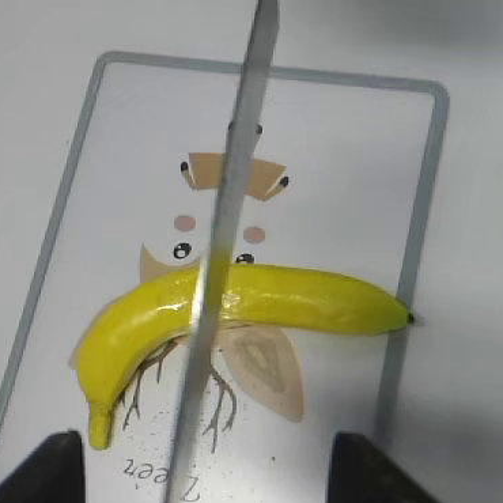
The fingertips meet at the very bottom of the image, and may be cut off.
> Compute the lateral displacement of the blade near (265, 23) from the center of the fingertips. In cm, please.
Probably 4.0 centimetres right.
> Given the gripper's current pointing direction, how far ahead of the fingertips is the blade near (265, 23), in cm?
Around 34.4 centimetres to go.
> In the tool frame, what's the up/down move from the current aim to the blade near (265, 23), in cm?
Move 9.1 centimetres up.
